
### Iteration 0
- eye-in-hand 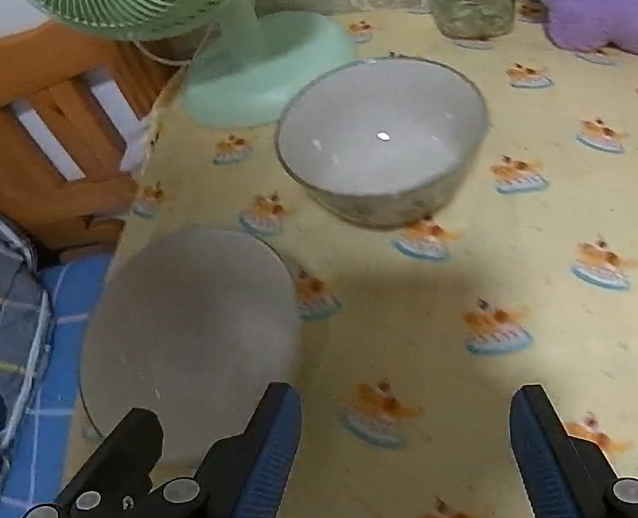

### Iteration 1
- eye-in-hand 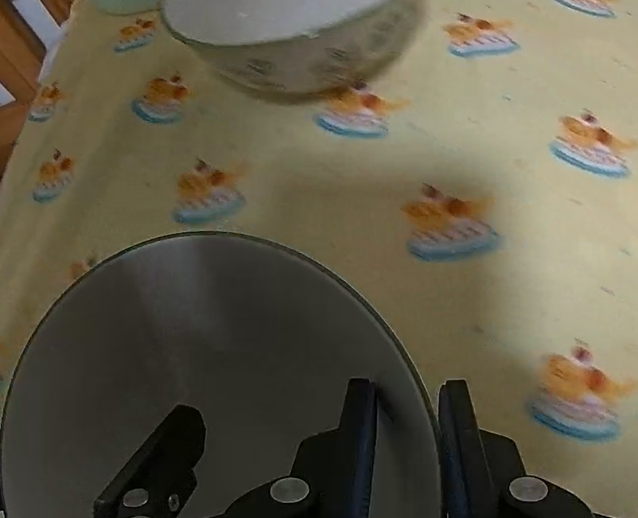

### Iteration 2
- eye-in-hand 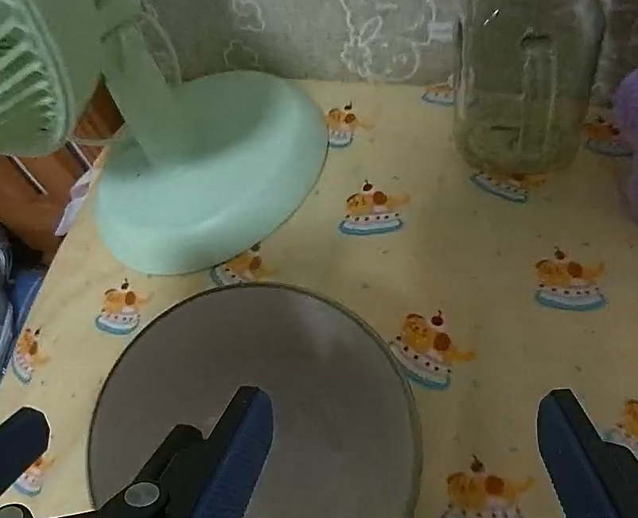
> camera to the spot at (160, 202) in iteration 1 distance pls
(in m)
Around 0.238 meters.
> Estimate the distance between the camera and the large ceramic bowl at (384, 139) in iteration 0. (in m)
Around 0.327 meters.
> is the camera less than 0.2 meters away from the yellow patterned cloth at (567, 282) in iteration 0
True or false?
False.
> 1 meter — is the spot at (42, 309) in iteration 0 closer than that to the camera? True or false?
True.
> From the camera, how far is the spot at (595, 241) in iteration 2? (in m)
Around 0.234 meters.
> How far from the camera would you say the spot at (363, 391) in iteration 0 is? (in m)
Around 0.264 meters.
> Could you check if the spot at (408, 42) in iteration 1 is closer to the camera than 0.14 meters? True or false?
False.
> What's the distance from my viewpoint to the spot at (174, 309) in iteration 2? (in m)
Around 0.190 meters.
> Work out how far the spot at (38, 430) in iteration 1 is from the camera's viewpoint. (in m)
Around 0.125 meters.
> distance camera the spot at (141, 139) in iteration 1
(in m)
Around 0.259 meters.
